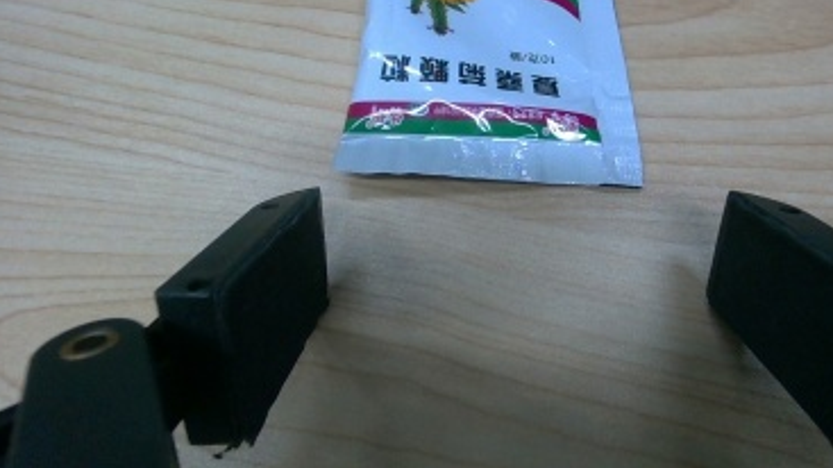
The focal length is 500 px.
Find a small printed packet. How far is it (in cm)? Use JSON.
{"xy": [491, 92], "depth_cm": 11.9}
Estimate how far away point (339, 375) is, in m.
0.095
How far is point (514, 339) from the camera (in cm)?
9.8
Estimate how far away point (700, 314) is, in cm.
10.1
